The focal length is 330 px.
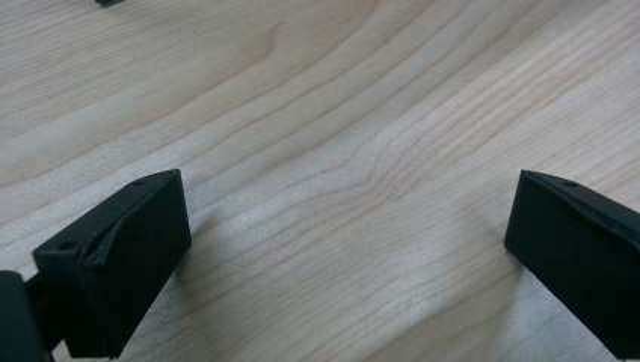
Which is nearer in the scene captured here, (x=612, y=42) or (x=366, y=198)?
(x=366, y=198)

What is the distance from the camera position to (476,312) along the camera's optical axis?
111 millimetres

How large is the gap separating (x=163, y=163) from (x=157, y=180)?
2.13 inches

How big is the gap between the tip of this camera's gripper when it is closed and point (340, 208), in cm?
1.6

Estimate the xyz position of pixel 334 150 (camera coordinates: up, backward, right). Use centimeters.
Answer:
(1.3, -13.5, 0.6)

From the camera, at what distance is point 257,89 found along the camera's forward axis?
0.147 metres

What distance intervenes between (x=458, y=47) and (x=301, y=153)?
0.096 meters

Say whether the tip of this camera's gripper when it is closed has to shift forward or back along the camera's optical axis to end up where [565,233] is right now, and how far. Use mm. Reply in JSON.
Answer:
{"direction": "back", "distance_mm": 36}

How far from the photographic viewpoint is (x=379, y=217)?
124 millimetres

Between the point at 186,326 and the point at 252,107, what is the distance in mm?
89

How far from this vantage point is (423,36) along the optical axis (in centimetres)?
16.2

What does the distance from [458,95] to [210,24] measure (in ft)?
0.410

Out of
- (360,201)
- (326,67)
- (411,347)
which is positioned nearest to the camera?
(411,347)

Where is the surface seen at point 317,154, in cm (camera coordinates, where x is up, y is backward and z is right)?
(1.1, -13.4, -0.1)

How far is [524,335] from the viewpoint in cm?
10.8

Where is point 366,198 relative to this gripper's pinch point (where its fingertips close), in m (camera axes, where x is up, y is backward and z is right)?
(-0.005, -0.015, 0.008)

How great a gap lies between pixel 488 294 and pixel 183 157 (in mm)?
126

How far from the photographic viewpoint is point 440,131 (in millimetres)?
140

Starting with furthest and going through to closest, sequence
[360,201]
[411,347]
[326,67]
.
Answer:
[326,67], [360,201], [411,347]

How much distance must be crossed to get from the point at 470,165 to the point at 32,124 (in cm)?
18.5

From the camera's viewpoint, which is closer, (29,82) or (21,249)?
(21,249)

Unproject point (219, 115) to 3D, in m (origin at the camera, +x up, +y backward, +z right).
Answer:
(0.029, -0.142, -0.044)

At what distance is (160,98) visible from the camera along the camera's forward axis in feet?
0.476

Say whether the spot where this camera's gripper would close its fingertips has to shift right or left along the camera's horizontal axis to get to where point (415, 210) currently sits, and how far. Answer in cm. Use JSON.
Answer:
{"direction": "right", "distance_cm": 2.7}

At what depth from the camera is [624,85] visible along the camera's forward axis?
151 mm

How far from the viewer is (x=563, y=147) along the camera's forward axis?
0.450 feet
